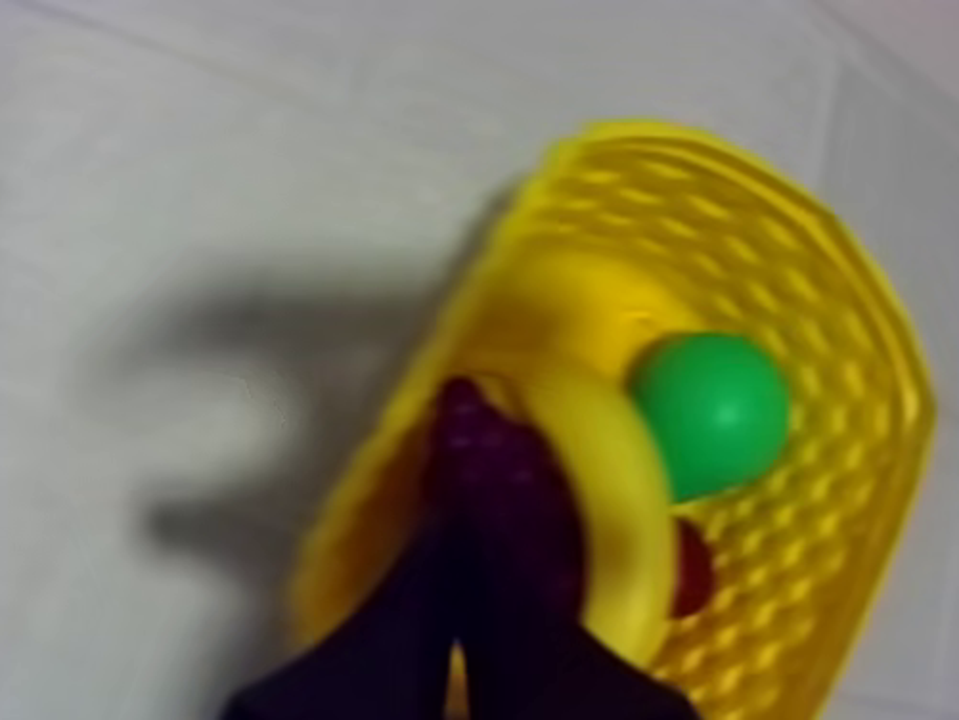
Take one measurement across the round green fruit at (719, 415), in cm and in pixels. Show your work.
True span ≈ 6.1 cm
Edges: (687, 333), (746, 482)
Apparent span = √((746 − 687)² + (482 − 333)²) = 160 px
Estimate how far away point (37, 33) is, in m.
0.253
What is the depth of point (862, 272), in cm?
23.1
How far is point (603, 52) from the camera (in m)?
0.323
